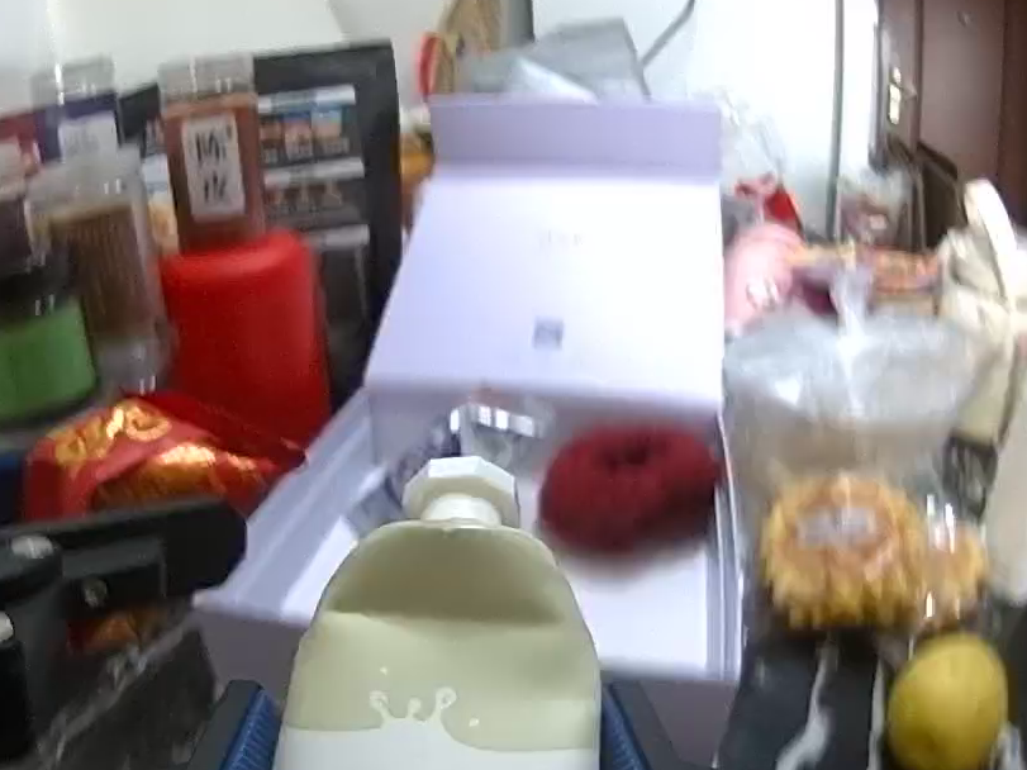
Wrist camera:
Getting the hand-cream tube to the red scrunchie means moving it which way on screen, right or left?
right
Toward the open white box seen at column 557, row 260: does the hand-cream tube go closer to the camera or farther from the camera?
farther
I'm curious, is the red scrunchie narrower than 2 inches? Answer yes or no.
no
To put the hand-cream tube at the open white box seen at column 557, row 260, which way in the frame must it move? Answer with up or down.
up
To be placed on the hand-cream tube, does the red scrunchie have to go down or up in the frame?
down
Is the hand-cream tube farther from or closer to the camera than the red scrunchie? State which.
closer
